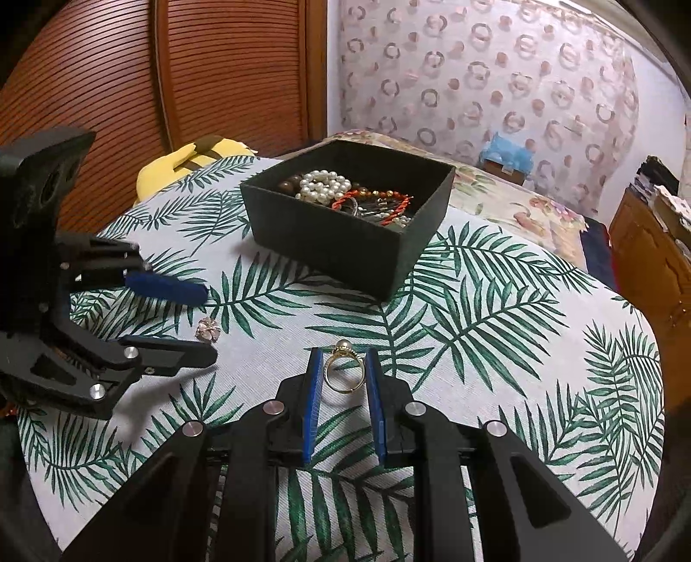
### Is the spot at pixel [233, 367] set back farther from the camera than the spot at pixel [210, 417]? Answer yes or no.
yes

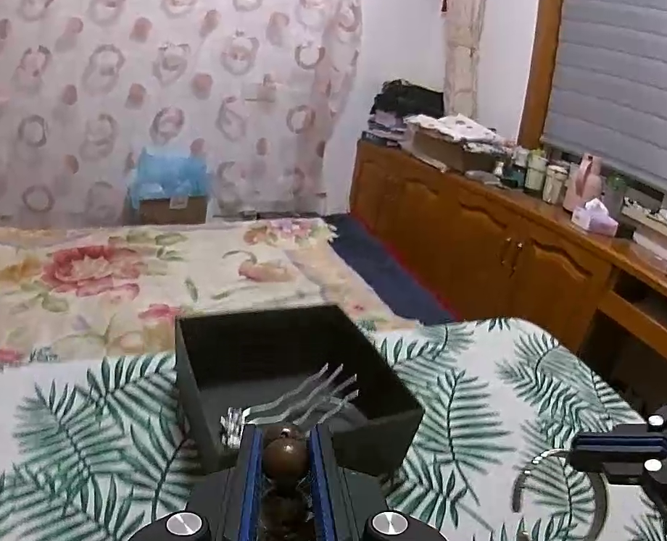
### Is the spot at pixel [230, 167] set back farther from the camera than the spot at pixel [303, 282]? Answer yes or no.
yes

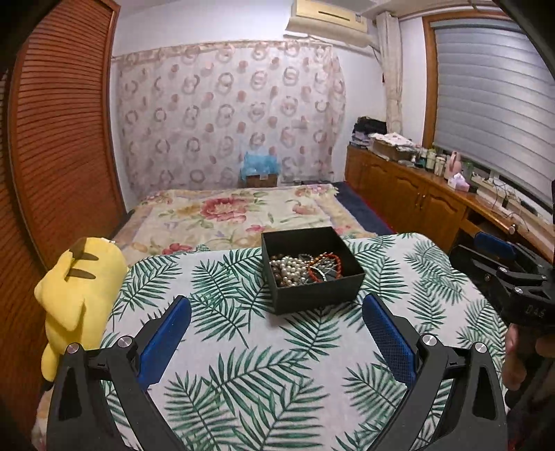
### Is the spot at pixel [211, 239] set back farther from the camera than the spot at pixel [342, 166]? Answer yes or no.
no

